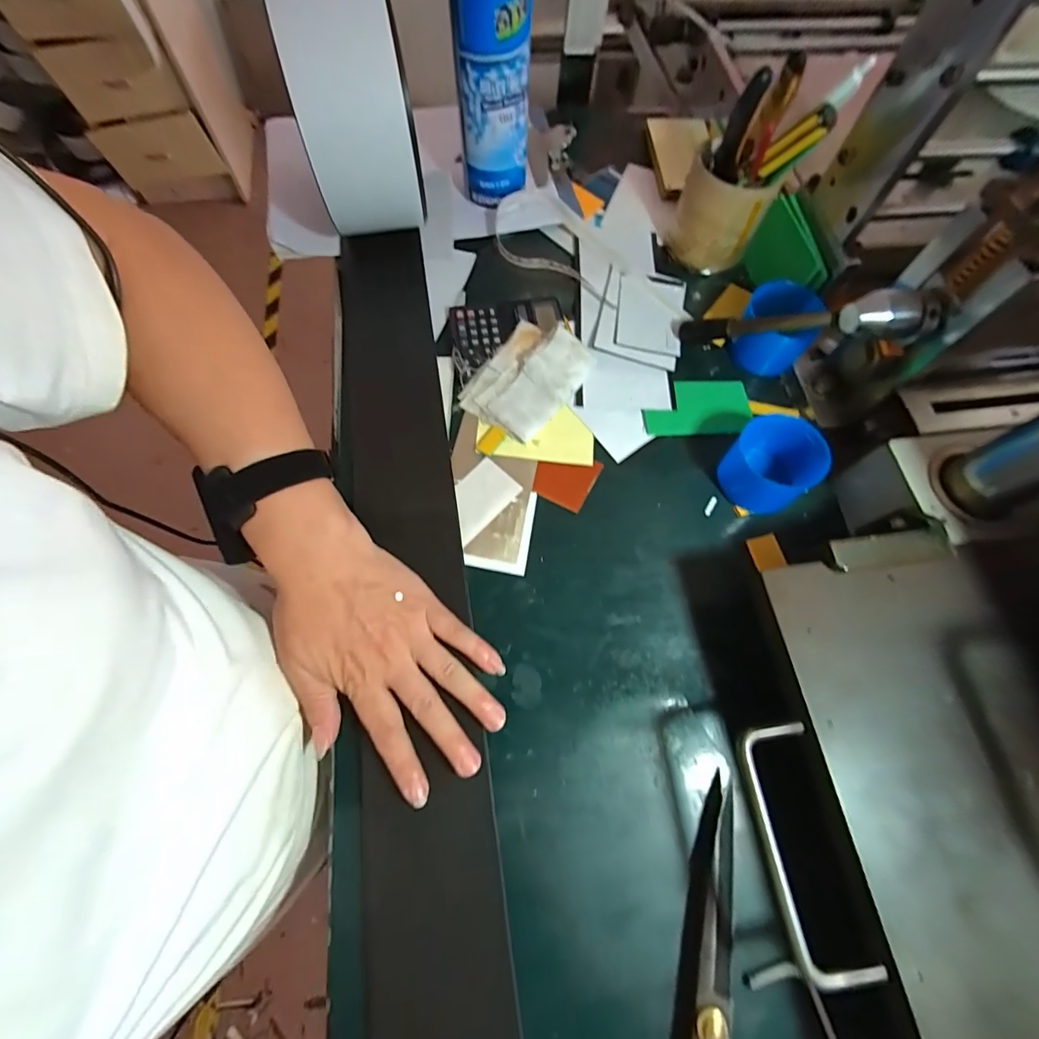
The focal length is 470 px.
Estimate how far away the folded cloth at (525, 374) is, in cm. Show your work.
Edge pixels: (571, 332), (490, 424)
Actual size ≈ 10.8 cm
Size in pixels = sqrt((571 - 490)^2 + (424 - 332)^2) = 123 px
Depth = focal length * actual size / size in pixels = 470 * 10.8 / 123 = 41.3 cm
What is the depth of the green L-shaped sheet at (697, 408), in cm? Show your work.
Edge pixels: (642, 412), (750, 408)
Actual size ≈ 9.7 cm
Size in pixels = sqrt((750 - 642)^2 + (412 - 408)^2) = 108 px
Depth = focal length * actual size / size in pixels = 470 * 9.7 / 108 = 42.2 cm
